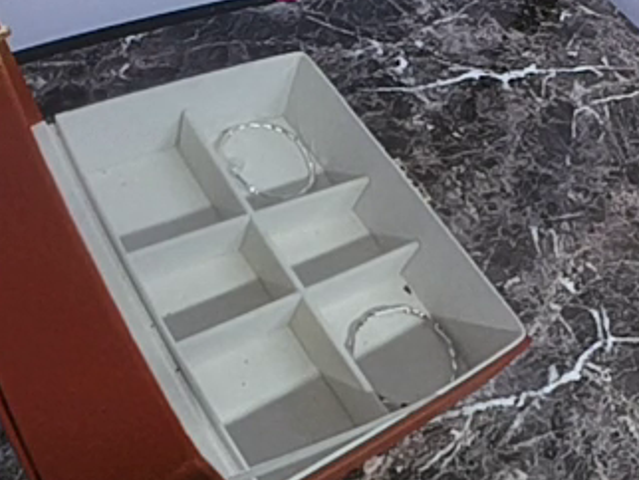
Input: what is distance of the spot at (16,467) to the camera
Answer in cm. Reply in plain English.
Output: The z-distance from the camera to the spot at (16,467) is 29.5 centimetres.
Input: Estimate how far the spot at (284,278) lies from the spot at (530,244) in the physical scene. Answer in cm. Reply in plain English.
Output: Going straight from the spot at (530,244) to the spot at (284,278) covers 19.7 centimetres.
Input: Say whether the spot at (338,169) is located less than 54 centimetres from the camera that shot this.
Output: Yes
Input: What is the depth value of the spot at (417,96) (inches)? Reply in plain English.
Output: Relative to the camera, the spot at (417,96) sits at a depth of 20.7 inches.
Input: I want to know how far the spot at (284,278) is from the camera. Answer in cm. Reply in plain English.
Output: From the lens, the spot at (284,278) is about 36.1 centimetres away.
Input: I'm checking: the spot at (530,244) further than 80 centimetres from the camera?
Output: No
